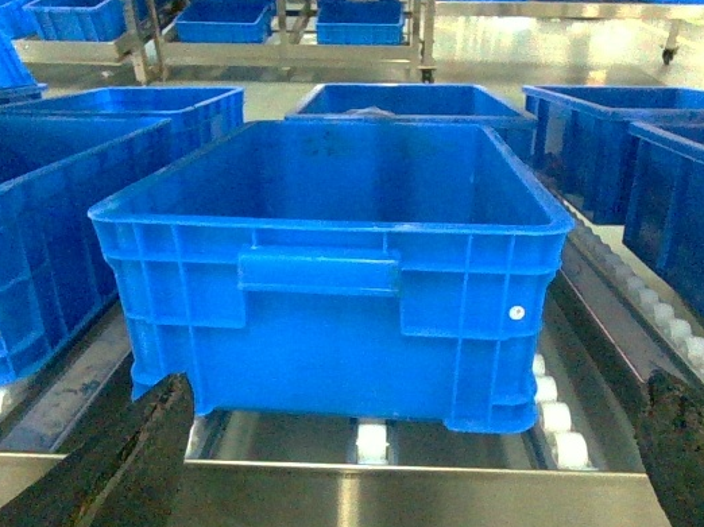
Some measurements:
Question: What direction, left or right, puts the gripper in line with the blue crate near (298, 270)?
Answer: Should be left.

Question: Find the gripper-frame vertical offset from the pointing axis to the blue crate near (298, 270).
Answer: Shift 96 mm down.

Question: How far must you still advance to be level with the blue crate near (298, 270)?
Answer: 212 mm more.

